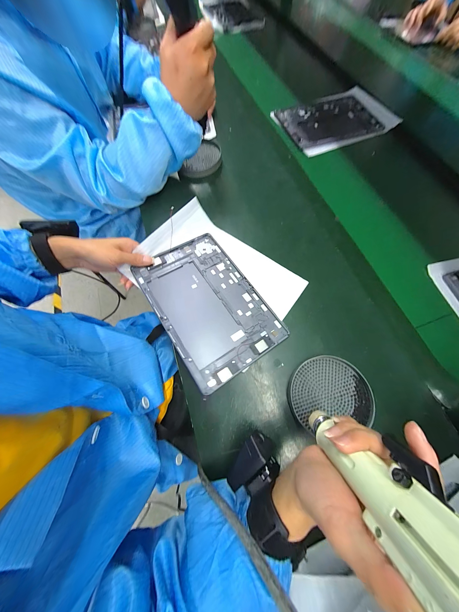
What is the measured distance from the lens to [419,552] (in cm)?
9.7

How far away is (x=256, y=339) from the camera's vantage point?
32.1 cm

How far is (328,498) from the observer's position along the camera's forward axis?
5.66 inches

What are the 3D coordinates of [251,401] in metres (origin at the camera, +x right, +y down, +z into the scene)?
(0.034, 0.145, 0.301)

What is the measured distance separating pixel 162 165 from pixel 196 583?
1.975 feet

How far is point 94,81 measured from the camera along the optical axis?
50.4 centimetres

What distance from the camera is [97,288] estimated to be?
1208 millimetres

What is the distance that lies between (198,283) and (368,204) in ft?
1.357

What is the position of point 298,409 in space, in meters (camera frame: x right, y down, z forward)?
(0.100, 0.151, 0.287)

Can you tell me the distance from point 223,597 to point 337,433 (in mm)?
176

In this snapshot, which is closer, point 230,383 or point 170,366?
point 230,383

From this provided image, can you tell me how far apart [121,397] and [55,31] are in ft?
2.505

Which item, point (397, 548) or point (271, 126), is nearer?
point (397, 548)

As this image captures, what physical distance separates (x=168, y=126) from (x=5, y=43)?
0.798 ft

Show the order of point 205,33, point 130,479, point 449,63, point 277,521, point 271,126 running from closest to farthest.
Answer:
point 277,521 → point 130,479 → point 205,33 → point 271,126 → point 449,63

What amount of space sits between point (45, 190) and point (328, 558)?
824 millimetres

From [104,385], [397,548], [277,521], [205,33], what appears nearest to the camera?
[397,548]

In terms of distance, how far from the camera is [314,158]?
19.73 inches

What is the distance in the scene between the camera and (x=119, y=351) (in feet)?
1.158

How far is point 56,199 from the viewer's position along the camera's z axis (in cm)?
50.4

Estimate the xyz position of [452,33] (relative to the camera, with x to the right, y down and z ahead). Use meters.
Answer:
(0.783, -0.957, 0.696)

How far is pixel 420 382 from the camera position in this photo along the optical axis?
29.8 cm

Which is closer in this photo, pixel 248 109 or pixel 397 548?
pixel 397 548
